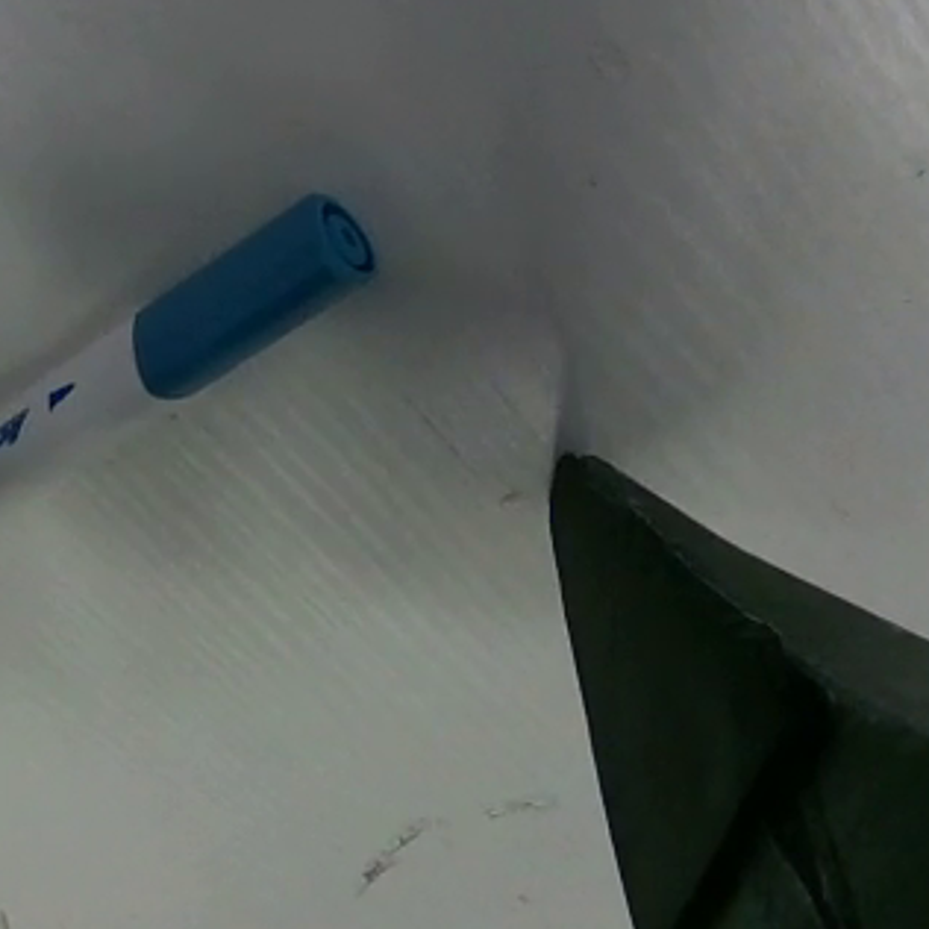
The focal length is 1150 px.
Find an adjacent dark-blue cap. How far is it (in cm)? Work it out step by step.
Pixel: (304, 260)
Opposite edges: (140, 369), (357, 224)
Size in pixels = sqrt((357 - 140)^2 + (369 - 224)^2) = 261 px
Actual size: about 3.2 cm
Depth = focal length * actual size / size in pixels = 1150 * 3.2 / 261 = 14.1 cm
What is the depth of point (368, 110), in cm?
12.7
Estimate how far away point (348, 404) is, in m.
0.149
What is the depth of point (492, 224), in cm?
13.2
